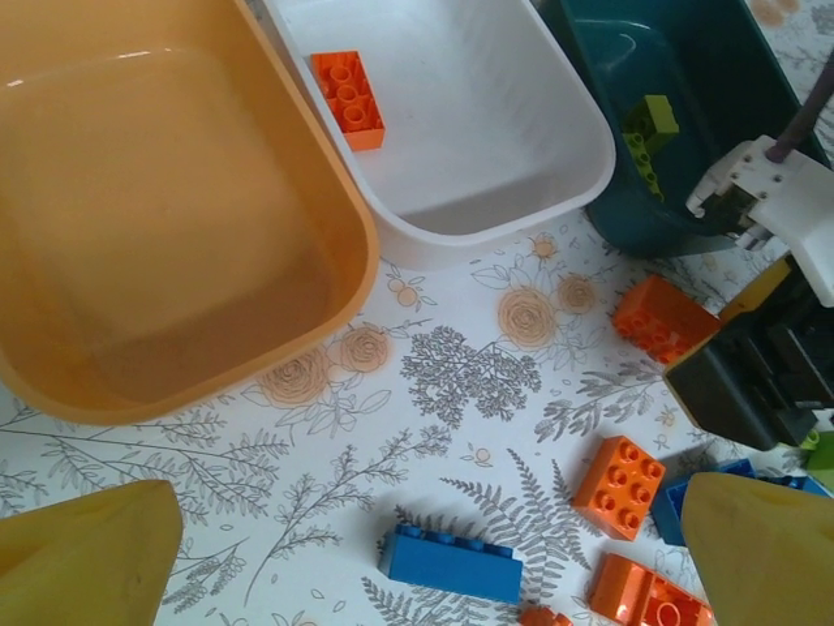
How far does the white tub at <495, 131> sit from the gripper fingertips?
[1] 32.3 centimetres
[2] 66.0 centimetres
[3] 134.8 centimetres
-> 1
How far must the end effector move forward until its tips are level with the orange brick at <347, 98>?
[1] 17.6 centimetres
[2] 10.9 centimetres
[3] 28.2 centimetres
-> 3
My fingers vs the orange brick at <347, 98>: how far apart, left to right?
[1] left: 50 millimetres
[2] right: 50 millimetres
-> 1
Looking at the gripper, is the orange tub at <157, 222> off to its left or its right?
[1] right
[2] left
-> 2
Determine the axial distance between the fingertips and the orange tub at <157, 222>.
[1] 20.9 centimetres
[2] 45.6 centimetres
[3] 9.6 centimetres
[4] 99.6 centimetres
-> 1
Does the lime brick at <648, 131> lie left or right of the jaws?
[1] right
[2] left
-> 1
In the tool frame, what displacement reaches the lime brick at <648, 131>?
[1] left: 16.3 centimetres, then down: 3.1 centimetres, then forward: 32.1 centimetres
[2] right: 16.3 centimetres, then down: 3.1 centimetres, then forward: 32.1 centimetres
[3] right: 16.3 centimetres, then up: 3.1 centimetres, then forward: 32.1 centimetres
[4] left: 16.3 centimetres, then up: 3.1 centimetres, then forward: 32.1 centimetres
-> 3
